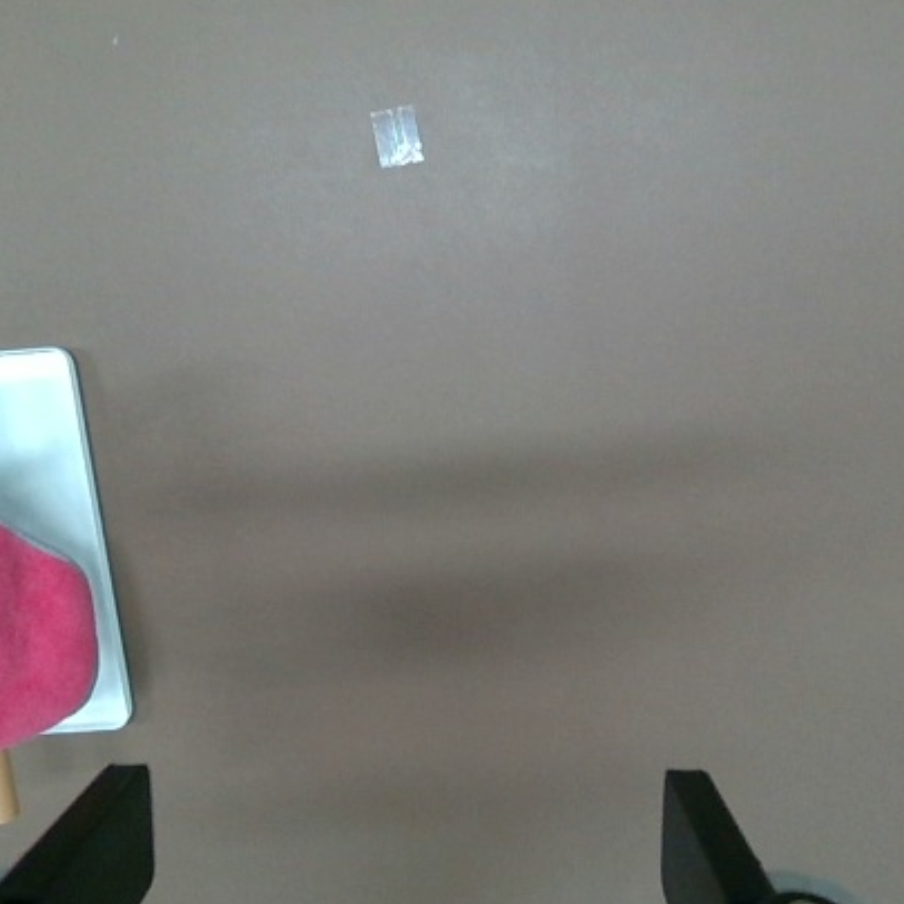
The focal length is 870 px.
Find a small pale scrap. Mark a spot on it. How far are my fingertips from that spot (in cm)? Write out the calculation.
Where the fingertips would meet: at (412, 785), depth ≈ 16.4 cm
Small pale scrap: at (398, 139), depth ≈ 47.1 cm
Ahead = object depth − fingertip depth = 47.1 − 16.4 = 30.7 cm
Right of the fingertips ≈ -2.7 cm
Down from the fingertips ≈ -23.6 cm
Total distance = √(ahead² + right² + down²) = √(30.7² + (-2.7)² + (-23.6)²) = 38.8 cm
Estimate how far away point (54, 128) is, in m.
0.471
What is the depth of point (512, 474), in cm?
50.8
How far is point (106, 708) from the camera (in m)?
0.536
